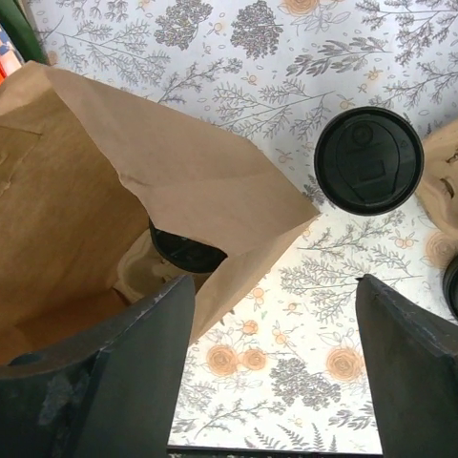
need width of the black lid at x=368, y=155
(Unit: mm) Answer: 86
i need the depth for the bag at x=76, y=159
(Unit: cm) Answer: 28.1
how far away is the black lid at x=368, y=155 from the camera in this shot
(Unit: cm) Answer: 32.8
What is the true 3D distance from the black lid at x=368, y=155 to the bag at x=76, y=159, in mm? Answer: 216
